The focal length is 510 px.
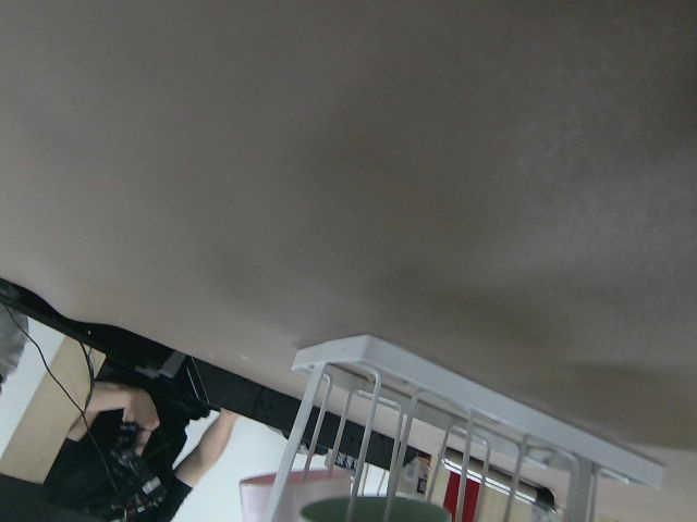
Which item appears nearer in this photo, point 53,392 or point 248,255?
point 248,255

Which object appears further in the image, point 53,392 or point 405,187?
point 53,392

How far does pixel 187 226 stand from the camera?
21.2 centimetres

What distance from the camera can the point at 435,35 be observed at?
85 millimetres

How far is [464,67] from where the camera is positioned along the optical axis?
0.089 meters

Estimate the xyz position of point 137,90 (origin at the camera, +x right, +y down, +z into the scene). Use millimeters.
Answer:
(-54, -45, 130)

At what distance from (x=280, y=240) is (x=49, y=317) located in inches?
21.15

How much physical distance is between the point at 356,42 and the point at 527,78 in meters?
0.031

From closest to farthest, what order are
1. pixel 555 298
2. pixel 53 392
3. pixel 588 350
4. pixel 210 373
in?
pixel 555 298, pixel 588 350, pixel 210 373, pixel 53 392

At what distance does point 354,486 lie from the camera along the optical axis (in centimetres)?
27.3

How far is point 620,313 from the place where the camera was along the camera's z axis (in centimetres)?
15.3

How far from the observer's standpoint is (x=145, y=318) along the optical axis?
0.485 m

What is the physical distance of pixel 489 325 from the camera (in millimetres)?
199

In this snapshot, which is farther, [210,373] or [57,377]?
[57,377]

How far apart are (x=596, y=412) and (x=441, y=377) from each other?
0.081 metres

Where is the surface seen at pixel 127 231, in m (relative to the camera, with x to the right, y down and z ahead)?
(-0.106, -0.016, 0.244)

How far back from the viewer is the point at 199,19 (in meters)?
0.100

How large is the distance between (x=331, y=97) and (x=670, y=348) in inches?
5.39

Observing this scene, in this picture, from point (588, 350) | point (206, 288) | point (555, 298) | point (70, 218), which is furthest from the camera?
point (206, 288)

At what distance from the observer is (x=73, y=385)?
1100 millimetres

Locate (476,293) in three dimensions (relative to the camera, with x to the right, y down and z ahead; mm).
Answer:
(44, 10, 175)

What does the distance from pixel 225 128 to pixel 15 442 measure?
1183 mm

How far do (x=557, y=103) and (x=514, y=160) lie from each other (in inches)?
0.72
